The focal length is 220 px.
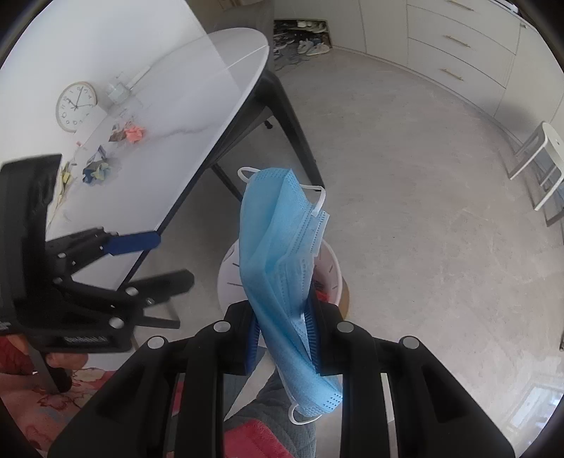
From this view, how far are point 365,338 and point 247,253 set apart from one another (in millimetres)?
61

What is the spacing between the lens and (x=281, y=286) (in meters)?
0.094

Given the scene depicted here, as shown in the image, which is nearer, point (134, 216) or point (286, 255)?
point (286, 255)

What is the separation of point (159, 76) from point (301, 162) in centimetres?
65.4

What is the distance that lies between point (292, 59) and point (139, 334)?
2.553m

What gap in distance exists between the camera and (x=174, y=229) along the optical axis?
4.035 ft

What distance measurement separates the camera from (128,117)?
366mm

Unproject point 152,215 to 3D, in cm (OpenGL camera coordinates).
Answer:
(-17.1, 2.3, -25.0)

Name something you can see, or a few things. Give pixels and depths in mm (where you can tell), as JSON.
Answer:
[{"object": "round clock", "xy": [76, 105]}, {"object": "blue face mask", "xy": [282, 246], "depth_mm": 96}, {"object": "orange paper wad", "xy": [136, 133], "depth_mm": 344}]

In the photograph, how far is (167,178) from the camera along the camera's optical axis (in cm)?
26.5

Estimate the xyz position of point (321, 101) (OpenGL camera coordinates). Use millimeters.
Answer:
(263, 874, -1240)

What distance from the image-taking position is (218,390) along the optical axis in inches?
1.86

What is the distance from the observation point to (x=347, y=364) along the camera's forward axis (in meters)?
0.059

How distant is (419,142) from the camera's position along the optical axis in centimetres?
94.9

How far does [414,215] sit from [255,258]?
0.973 metres

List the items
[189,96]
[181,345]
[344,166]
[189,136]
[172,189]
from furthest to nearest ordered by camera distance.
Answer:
[344,166] → [189,96] → [189,136] → [172,189] → [181,345]

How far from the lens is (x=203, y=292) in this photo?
104.3 centimetres

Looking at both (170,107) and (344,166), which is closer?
(170,107)
